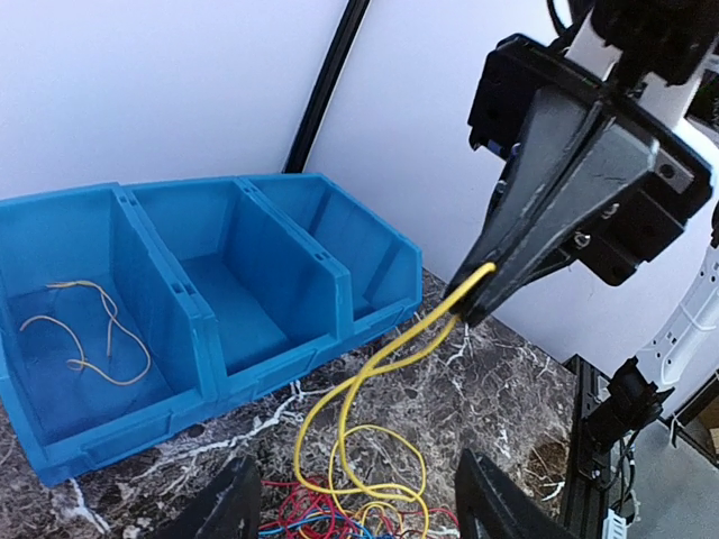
Operator: Which is further into the scene, the spot at (125, 66) or the spot at (114, 523)? Tell me briefly.
Robot: the spot at (125, 66)
Operator: camera to the spot at (255, 521) distance pls
In centimetres, please. Answer in a sentence.
Robot: It's roughly 6.9 centimeters from the lens.
Operator: How far is it from the spot at (529, 46) over to the spot at (255, 521)? In centimetres, please. Tell me briefly.
Robot: About 17.3 centimeters apart.
Operator: The spot at (298, 101) farther than the spot at (174, 43) by? In centimetres, please. Tell me briefly.
Robot: 30.9 centimeters behind.
Operator: How far do you reckon the spot at (298, 101) is from the spot at (125, 66)? In centimetres, please. Tell me briefly.
Robot: Close to 40.3 centimeters.
